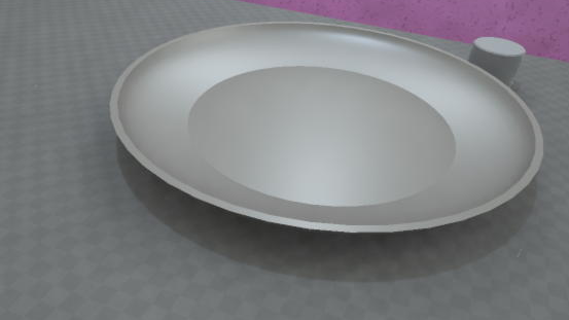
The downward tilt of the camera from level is 35°.
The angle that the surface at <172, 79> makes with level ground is 27°.
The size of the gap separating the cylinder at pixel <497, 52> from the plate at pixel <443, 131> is 0.8 in.
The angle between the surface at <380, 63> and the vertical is 65°.
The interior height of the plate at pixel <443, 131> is 0.9 in.
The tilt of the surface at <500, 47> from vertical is 89°.
